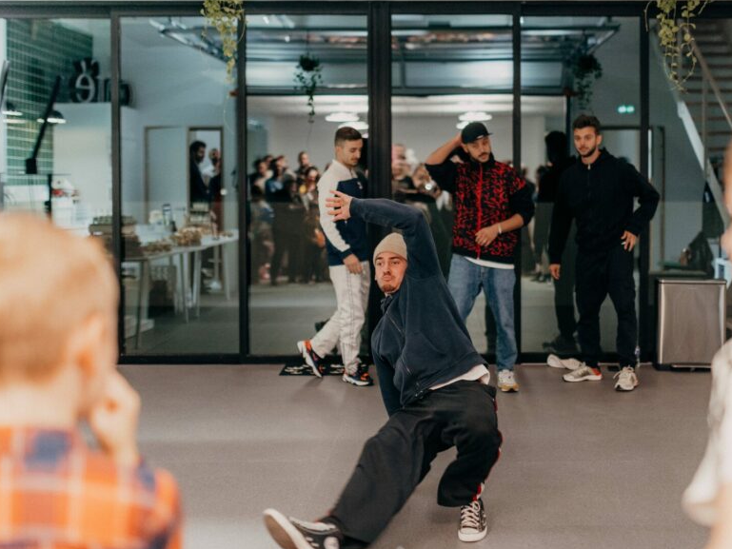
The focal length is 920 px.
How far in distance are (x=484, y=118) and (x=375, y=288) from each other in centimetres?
150

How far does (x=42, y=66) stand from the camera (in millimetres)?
6908

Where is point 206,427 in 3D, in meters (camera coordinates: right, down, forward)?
(-0.85, 0.82, 4.94)

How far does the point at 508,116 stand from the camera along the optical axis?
676 cm

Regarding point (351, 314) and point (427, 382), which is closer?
point (427, 382)

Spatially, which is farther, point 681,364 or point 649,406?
point 681,364

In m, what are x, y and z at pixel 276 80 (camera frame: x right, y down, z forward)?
(-0.66, -1.44, 6.87)

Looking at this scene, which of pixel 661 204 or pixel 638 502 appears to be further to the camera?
pixel 661 204

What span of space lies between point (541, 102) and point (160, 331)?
334cm

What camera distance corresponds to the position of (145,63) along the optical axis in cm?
690

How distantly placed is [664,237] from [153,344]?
3.93m

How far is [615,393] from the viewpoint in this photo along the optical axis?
577cm

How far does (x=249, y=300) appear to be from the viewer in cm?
697

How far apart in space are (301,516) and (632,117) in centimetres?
442

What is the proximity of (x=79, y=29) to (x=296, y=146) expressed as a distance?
182 cm

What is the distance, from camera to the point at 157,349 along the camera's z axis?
7.01m

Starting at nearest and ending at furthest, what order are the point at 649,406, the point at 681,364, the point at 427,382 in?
the point at 427,382 < the point at 649,406 < the point at 681,364

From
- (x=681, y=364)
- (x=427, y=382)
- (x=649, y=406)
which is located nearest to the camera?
(x=427, y=382)

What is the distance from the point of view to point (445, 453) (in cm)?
443

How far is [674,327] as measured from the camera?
6.52 meters

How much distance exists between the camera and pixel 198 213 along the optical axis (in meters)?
6.97

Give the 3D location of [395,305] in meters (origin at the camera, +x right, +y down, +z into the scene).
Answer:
(0.11, 0.12, 3.46)

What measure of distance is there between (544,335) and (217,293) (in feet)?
8.14
